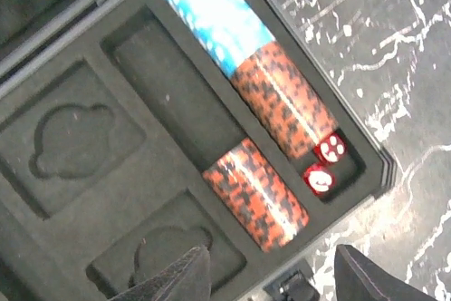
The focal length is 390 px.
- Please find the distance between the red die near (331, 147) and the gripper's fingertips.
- 14 cm
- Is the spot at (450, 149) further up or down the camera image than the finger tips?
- up
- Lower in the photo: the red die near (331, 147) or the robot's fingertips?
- the robot's fingertips
